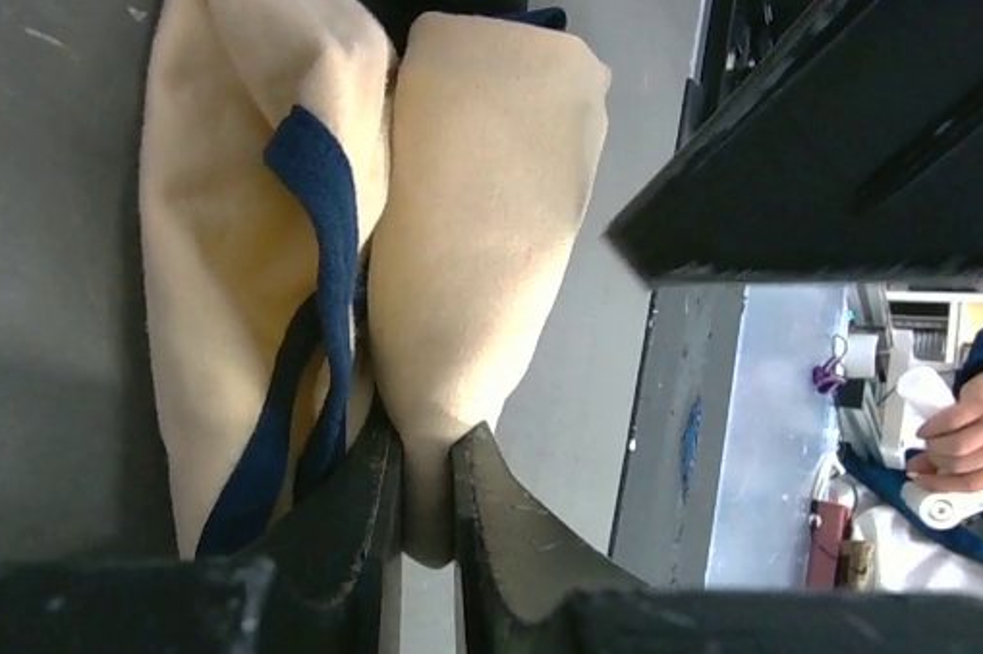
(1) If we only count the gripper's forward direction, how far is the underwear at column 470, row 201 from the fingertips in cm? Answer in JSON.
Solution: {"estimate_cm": 1.0}
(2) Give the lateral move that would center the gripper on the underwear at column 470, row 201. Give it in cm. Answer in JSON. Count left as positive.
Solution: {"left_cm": -0.7}
